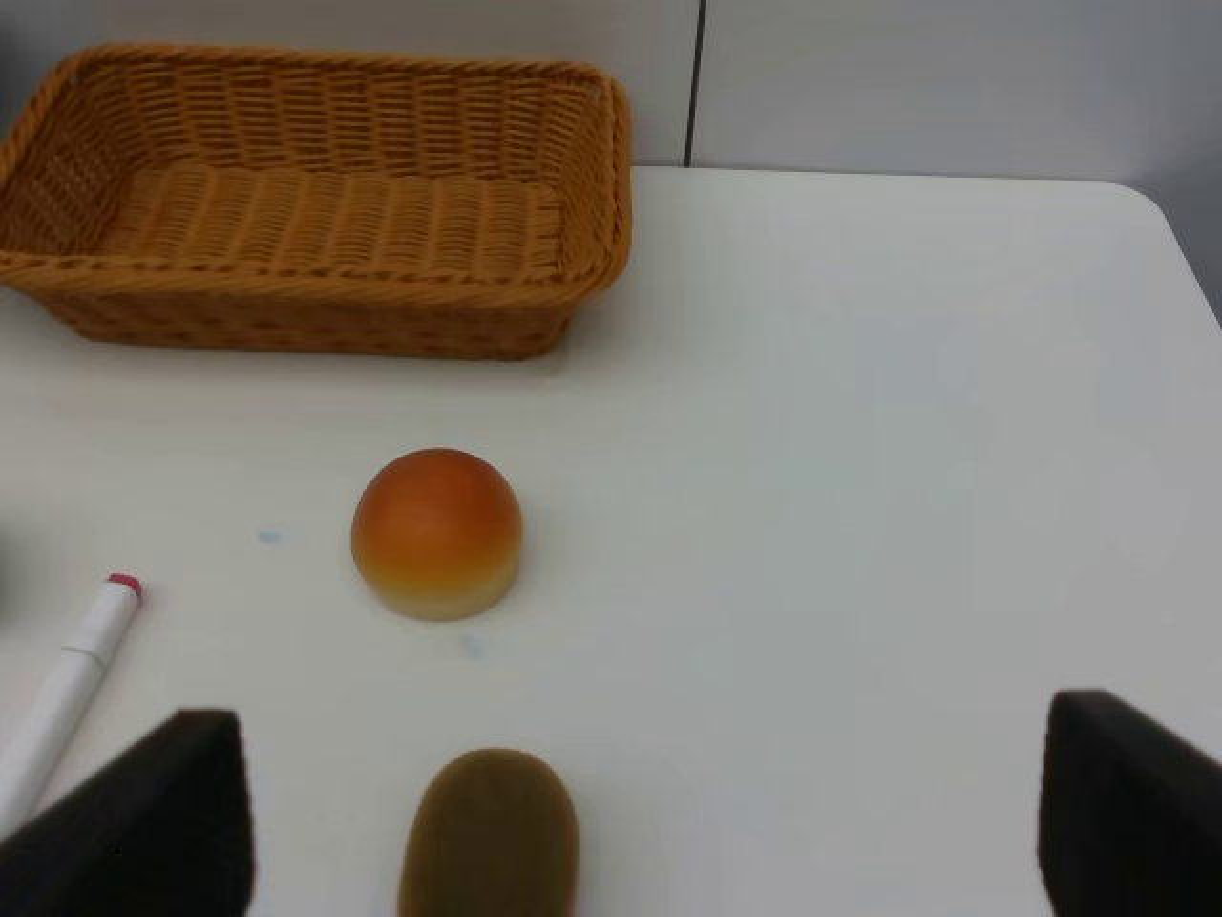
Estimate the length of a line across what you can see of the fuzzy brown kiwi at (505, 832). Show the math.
Real span: about 5.0 cm
Edge pixels: (411, 832), (577, 832)
Span in pixels = 577 - 411 = 166 px
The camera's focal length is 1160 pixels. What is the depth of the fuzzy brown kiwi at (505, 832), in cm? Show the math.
Depth = focal length * real span / span in pixels = 1160 * 5.0 / 166 = 34.9 cm
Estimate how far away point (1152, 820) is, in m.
0.092
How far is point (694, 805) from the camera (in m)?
0.404
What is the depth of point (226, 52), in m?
0.597
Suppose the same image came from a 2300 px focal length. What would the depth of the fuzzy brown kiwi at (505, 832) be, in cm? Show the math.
Depth = focal length * real span / span in pixels = 2300 * 5.0 / 166 = 69.3 cm
